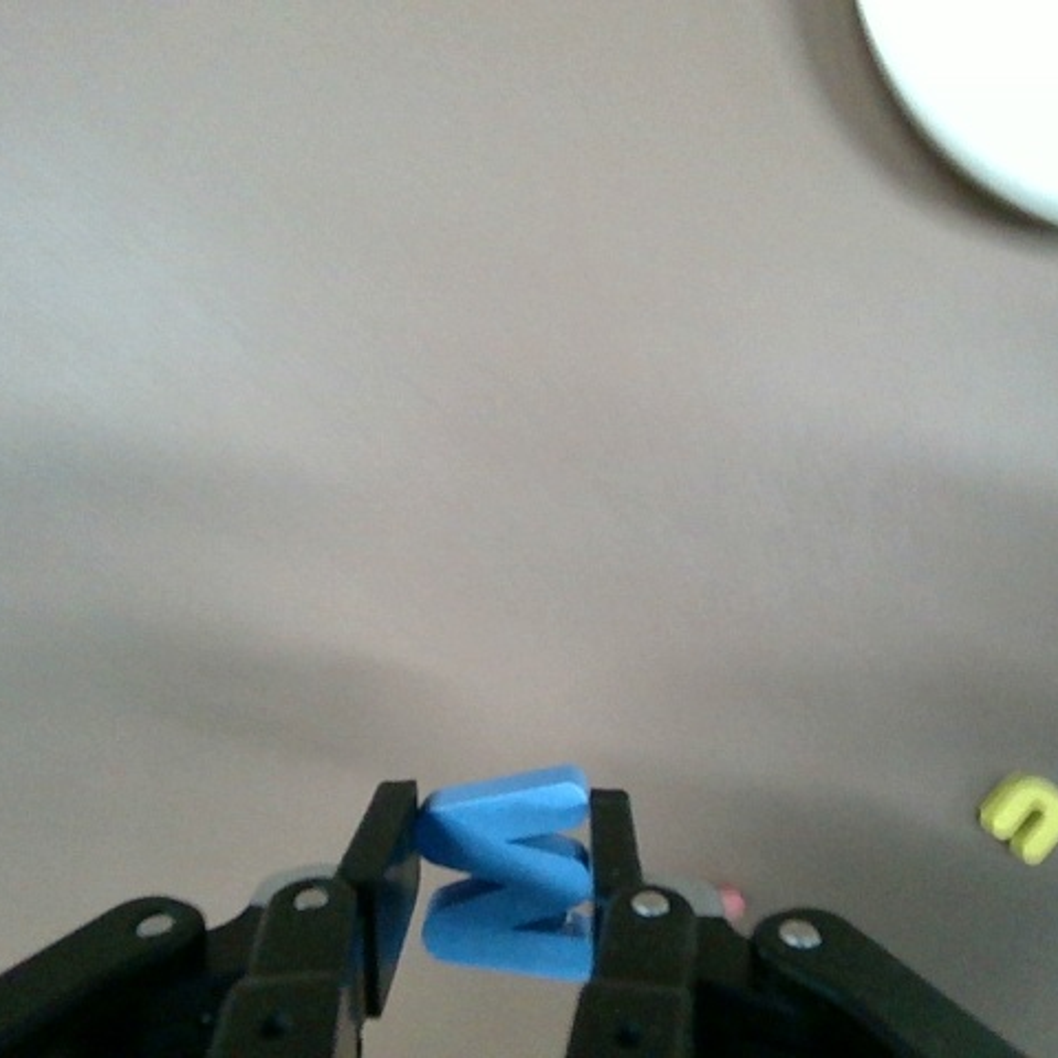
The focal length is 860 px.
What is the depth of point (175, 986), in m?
0.11
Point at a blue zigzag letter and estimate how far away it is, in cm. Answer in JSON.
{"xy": [505, 812], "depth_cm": 14.4}
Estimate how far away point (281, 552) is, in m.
0.29
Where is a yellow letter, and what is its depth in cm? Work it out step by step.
Location: (1028, 816)
Edges: (1003, 843), (1052, 784)
Size in the image = sqrt((1052 - 1003)^2 + (843 - 784)^2) = 77 px
Real size ≈ 2.7 cm
Distance from the camera = focal length * real size / size in the image = 860 * 2.7 / 77 = 30.2 cm
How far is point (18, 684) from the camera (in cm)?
28.4
